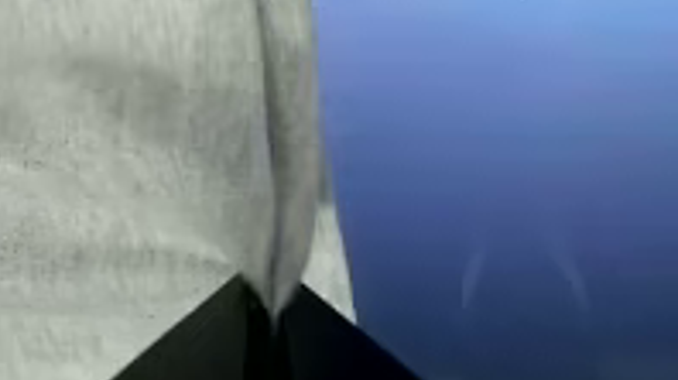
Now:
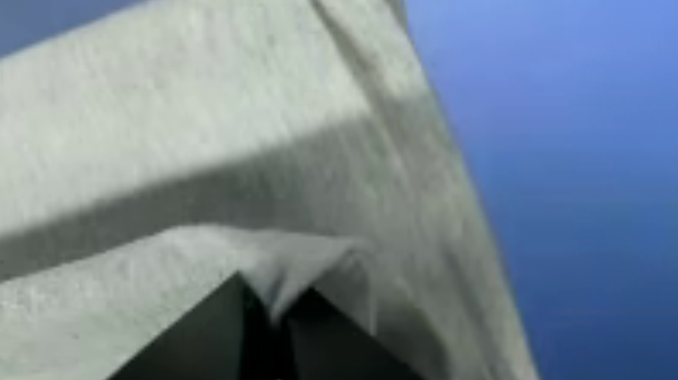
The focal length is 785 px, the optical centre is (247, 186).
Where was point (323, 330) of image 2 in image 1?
on the gripper
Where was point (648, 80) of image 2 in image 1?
out of view
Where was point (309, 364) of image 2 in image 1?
on the gripper
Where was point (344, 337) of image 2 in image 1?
on the gripper
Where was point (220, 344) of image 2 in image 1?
on the gripper
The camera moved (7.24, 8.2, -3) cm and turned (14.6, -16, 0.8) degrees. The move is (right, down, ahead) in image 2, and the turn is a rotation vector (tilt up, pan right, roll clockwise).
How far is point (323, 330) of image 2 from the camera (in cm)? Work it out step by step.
In image 1: it moves with the camera, so can't triangulate
Depth by eye ≈ 13.1 cm
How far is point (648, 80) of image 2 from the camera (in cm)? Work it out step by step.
In image 1: out of view, so can't triangulate
Depth by eye ≈ 18.5 cm
